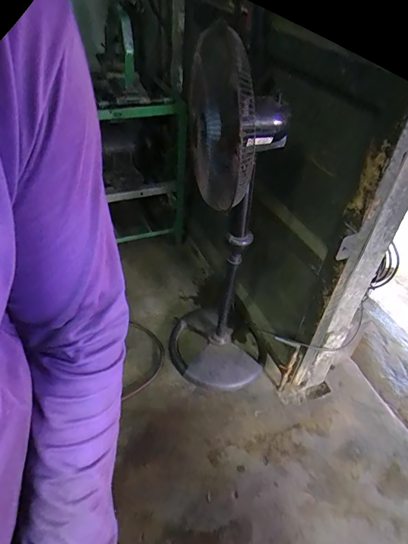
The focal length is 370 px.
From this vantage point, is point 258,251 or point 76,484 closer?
point 76,484

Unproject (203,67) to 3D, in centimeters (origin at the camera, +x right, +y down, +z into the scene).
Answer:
(-0.2, -43.6, 77.9)

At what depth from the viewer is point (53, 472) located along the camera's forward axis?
30.7cm

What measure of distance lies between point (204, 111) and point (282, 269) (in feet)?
2.34

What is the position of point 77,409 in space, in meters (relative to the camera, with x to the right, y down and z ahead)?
(-0.111, 0.120, 0.319)

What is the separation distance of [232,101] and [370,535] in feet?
4.17

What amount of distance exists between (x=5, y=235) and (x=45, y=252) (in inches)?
2.12

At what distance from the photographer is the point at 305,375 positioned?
1.39 meters

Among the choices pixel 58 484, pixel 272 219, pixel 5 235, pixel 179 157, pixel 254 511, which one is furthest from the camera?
pixel 179 157

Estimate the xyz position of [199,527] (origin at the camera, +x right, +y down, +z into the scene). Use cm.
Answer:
(-1.4, 75.8, 108.6)

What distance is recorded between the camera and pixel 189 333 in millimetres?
1578

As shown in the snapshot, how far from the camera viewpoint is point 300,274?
1.25 m

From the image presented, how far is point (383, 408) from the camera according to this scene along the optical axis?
1.44 meters

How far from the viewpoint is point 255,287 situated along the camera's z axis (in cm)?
160.0

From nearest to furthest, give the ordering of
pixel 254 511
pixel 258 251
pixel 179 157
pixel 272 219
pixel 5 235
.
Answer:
pixel 5 235
pixel 254 511
pixel 272 219
pixel 258 251
pixel 179 157

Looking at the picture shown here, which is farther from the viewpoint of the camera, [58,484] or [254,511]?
[254,511]

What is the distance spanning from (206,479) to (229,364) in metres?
0.42

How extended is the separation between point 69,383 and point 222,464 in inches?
41.73

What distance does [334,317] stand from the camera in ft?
3.92

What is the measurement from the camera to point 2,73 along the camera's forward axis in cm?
15.8

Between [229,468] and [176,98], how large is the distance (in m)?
1.67

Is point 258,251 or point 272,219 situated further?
point 258,251

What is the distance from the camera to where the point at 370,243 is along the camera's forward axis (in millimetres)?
978
